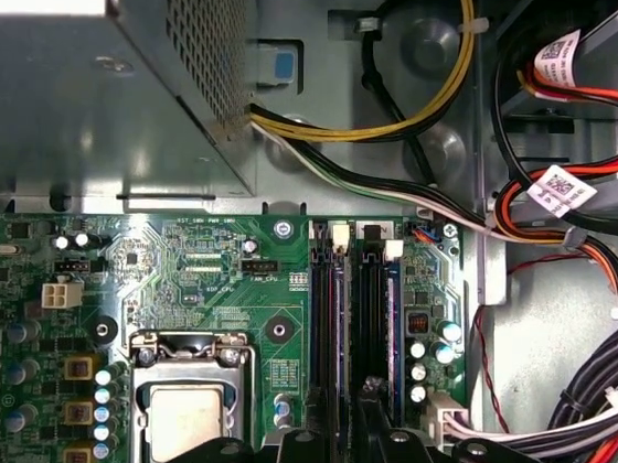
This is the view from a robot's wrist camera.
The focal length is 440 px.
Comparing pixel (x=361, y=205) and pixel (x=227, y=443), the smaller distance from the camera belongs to pixel (x=227, y=443).
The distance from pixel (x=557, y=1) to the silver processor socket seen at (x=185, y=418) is 9 inches.
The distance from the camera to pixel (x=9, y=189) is 7 inches.
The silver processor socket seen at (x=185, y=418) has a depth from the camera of 7 inches.
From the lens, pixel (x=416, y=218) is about 8 inches away.
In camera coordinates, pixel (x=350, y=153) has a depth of 8 inches.
